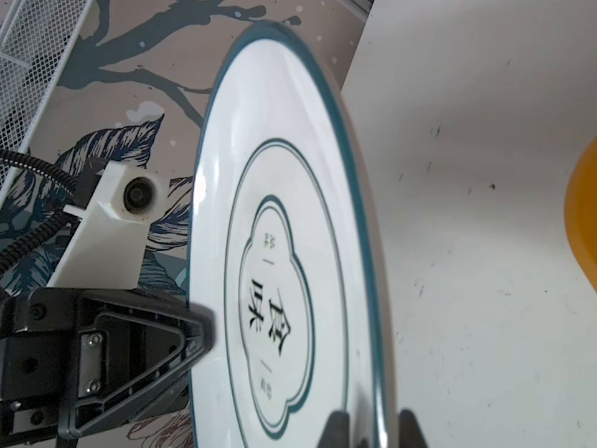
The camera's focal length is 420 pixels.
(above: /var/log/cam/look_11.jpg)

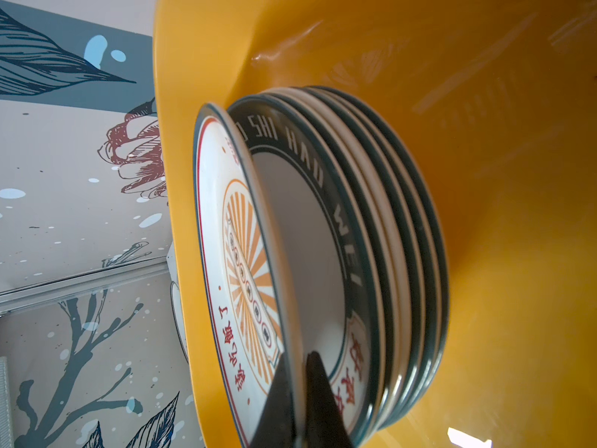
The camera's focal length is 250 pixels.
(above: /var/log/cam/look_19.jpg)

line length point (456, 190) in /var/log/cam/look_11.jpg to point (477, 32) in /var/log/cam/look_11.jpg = 0.164 m
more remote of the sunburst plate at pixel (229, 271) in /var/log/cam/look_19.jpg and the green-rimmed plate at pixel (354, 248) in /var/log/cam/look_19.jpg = the sunburst plate
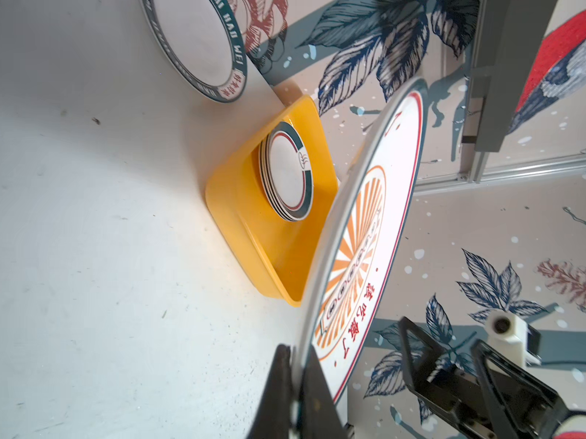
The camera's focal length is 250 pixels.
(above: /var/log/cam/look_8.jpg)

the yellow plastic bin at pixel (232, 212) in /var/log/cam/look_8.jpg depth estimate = 0.297 m
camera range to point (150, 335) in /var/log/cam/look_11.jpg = 0.249 m
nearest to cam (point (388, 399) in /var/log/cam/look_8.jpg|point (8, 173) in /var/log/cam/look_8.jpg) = point (8, 173) in /var/log/cam/look_8.jpg
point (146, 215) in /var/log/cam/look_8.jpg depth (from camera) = 0.263 m
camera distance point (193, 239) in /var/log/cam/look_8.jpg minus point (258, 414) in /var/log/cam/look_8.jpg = 0.248 m
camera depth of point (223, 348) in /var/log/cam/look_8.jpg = 0.342 m
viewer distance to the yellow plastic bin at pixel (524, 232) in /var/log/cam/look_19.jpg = 0.087 m
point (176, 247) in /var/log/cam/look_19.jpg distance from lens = 0.215 m
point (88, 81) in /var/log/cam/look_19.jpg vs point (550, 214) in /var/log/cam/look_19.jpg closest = point (550, 214) in /var/log/cam/look_19.jpg
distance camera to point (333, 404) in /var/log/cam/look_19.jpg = 0.069 m
